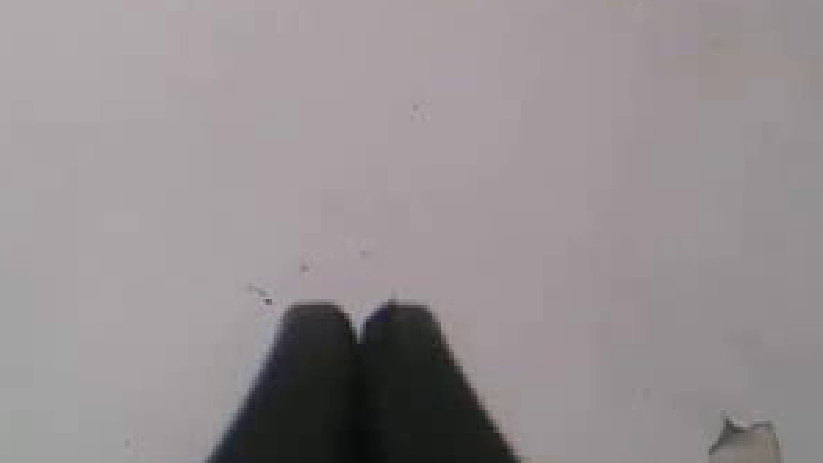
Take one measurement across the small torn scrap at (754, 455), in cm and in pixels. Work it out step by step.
Physical size ≈ 2.0 cm
Edges: (708, 449), (782, 459)
Apparent size = √((782 - 708)² + (459 - 449)²) = 75 px
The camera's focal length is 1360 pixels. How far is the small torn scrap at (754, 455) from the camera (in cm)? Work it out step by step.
Distance from the camera = focal length × physical size / apparent size = 1360 × 2.0 / 75 = 36.3 cm
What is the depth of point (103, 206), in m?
0.403
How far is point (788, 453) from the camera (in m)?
0.372
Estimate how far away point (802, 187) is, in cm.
45.3
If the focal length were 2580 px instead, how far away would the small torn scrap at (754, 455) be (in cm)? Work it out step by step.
Distance from the camera = focal length × physical size / apparent size = 2580 × 2.0 / 75 = 68.8 cm
